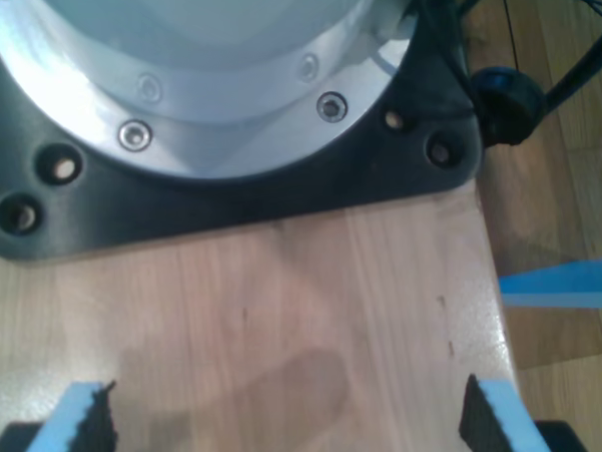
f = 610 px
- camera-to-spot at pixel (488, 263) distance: 18.9 cm
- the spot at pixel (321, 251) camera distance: 18.3 cm
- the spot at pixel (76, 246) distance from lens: 16.9 cm
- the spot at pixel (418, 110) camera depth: 18.9 cm
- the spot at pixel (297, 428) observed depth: 17.6 cm
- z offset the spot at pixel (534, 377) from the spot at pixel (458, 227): 71.7 cm
